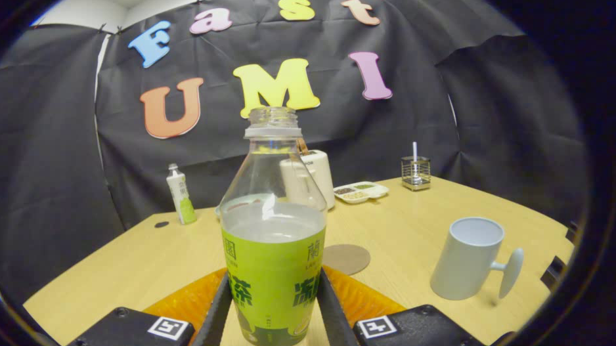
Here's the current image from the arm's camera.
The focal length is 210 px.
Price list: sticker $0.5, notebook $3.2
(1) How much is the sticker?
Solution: $0.5
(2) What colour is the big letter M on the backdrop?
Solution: Yellow
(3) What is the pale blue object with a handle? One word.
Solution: Mug
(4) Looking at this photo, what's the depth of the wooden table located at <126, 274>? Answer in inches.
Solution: I'd estimate 9.5 inches.
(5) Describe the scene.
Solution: A clear bottle with a bright green label stands between the gripper's fingers at a light wooden table. A pale blue mug, a white and green bottle, a cream appliance and a few other items are also on the table. Behind it hangs a black backdrop with colourful letters reading "Fast UMI".
